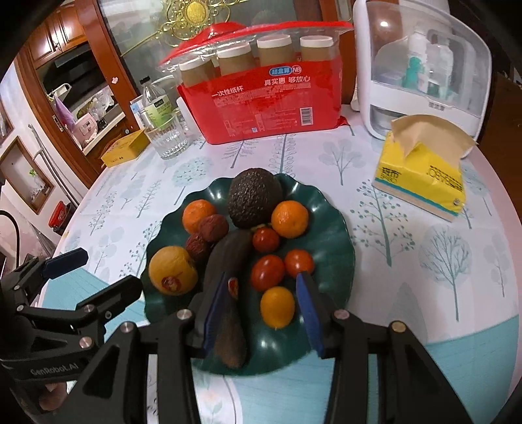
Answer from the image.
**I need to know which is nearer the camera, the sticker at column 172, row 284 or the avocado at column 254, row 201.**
the sticker

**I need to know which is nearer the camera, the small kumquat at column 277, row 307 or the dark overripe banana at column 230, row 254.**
the small kumquat

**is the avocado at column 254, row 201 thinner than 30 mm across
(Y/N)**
N

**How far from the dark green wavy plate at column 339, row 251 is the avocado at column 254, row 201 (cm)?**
10.1 cm

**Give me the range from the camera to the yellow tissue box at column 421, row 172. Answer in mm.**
178 mm

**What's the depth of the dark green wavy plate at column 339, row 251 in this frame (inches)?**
7.3 in

